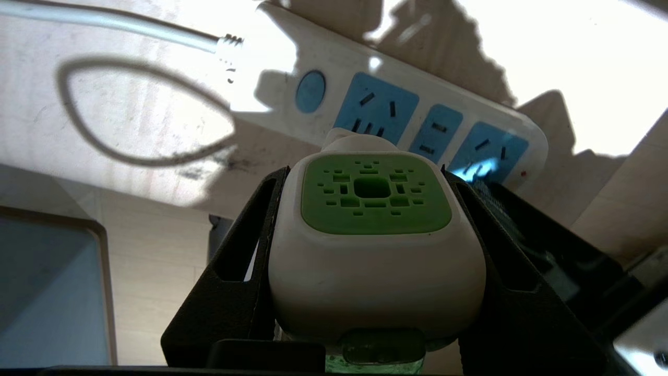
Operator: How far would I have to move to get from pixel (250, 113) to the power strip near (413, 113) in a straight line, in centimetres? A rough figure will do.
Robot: 8 cm
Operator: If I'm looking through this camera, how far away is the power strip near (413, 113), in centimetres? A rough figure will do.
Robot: 17 cm
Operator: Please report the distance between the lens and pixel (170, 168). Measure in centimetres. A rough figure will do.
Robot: 20 cm
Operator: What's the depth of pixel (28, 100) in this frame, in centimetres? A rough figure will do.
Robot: 18 cm
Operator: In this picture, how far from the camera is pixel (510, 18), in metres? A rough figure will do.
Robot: 0.18 m
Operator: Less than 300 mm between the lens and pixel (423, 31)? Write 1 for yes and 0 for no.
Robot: 1
